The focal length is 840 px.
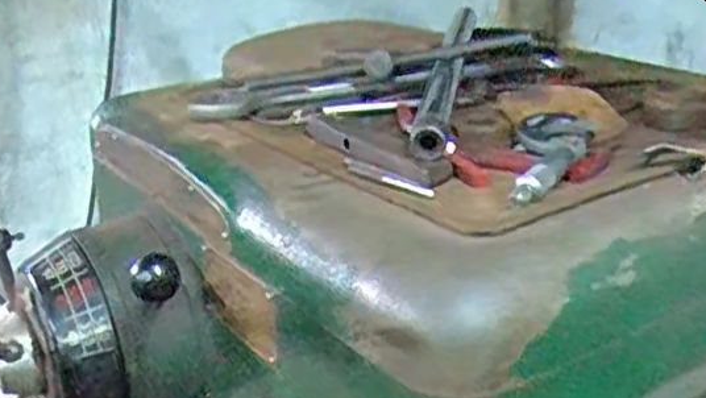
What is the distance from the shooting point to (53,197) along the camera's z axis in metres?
2.177

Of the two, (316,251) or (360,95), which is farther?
(360,95)

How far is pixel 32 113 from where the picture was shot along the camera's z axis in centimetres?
194.4

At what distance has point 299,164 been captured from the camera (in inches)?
22.80

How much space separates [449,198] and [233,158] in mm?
185

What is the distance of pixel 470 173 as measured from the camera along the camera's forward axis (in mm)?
547

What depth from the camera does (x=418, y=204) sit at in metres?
0.502

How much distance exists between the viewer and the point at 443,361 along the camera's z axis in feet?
1.352

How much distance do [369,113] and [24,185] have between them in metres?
1.588

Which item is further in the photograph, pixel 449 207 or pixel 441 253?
pixel 449 207

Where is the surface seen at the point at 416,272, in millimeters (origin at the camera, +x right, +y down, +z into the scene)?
(34, 38, 442)

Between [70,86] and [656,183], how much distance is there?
167.2 centimetres

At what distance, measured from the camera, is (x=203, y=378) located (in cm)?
66.1

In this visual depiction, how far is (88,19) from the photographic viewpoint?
79.31 inches

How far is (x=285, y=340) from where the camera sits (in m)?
0.539

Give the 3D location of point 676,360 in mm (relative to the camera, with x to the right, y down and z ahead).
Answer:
(191, 95, 495)

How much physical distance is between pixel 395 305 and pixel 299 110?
0.308 m

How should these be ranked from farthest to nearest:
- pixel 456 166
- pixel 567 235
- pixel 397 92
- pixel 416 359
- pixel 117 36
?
1. pixel 117 36
2. pixel 397 92
3. pixel 456 166
4. pixel 567 235
5. pixel 416 359

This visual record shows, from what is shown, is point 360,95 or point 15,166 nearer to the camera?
point 360,95

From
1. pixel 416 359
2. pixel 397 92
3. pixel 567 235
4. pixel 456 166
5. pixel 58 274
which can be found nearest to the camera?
pixel 416 359

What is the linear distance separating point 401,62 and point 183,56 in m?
1.648

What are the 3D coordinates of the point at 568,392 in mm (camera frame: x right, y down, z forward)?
(115, 103, 447)

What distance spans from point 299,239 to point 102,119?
0.349m
